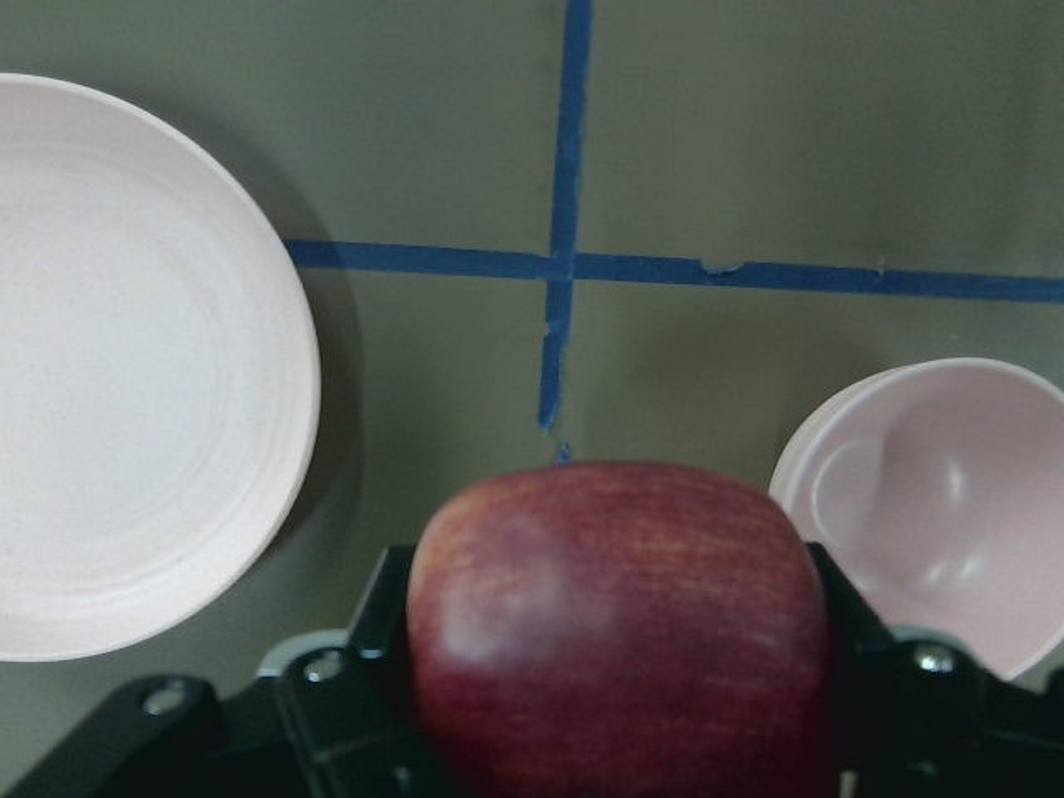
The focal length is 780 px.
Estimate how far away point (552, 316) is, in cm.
29.4
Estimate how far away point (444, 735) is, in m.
0.116
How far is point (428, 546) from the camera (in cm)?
13.7
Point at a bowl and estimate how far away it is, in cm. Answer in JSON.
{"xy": [940, 501], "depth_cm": 31.7}
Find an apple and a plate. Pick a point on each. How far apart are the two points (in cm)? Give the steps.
Apple: pixel (619, 625), depth: about 11.5 cm
Plate: pixel (142, 368), depth: about 28.1 cm
Offset across the image: about 16.3 cm
Depth offset = 28.1 - 11.5 = 16.6 cm
Total distance = sqrt(offset across the image^2 + depth offset^2) = sqrt(16.3^2 + 16.6^2) = 23.3 cm
